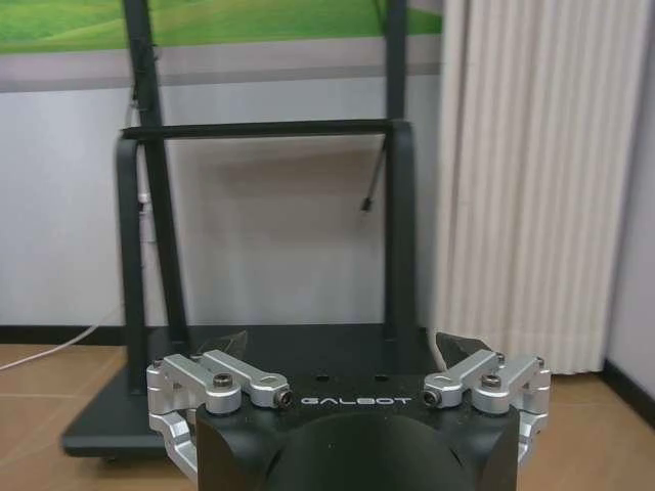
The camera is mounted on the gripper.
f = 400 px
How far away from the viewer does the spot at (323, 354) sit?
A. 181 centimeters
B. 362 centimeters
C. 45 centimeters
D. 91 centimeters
D
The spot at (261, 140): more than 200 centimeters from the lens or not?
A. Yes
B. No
B
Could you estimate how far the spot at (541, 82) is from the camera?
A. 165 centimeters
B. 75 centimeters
B
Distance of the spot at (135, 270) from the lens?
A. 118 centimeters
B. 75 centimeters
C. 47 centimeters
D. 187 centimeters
B
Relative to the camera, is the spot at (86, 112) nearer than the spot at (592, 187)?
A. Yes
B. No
B
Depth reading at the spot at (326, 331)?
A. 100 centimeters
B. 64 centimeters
A
